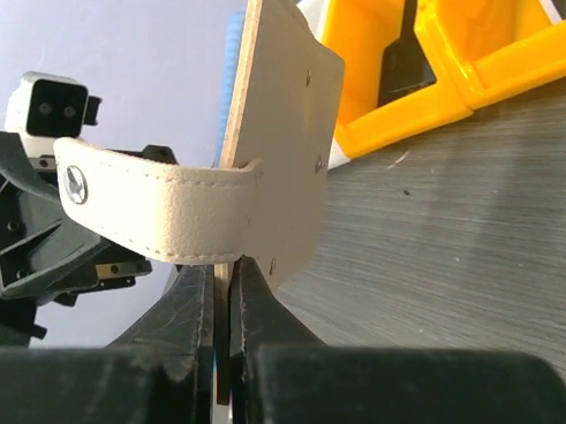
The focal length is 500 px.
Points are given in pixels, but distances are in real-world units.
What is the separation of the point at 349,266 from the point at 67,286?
234mm

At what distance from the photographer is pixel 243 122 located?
11.6cm

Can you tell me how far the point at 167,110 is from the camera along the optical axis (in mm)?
821

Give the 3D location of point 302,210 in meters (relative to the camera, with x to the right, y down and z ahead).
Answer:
(0.006, -0.001, 0.170)

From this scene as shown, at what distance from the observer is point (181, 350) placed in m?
0.07

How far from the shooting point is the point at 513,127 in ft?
1.12

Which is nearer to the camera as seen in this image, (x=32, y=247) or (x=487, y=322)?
(x=32, y=247)

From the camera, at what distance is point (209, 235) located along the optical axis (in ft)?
0.36

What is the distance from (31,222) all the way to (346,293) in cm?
25.2

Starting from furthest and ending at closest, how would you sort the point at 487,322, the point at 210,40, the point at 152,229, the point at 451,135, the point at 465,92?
1. the point at 210,40
2. the point at 451,135
3. the point at 465,92
4. the point at 487,322
5. the point at 152,229

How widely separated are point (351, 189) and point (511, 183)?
15.8 cm

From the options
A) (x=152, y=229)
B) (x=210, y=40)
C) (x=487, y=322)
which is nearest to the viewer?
(x=152, y=229)

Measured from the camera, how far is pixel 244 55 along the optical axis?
0.11 meters

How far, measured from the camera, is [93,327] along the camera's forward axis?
80.1 cm

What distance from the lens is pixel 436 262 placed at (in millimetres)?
354

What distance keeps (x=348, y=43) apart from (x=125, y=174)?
1.247ft

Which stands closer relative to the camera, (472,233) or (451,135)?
(472,233)

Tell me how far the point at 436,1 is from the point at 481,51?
0.150ft

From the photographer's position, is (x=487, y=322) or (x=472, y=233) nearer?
(x=487, y=322)

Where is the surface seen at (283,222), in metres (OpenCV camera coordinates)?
(0.000, 0.003, 0.154)

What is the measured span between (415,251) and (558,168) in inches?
4.26

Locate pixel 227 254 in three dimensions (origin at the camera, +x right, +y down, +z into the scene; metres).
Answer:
(-0.013, 0.010, 0.114)

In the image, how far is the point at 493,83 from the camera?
0.32 metres
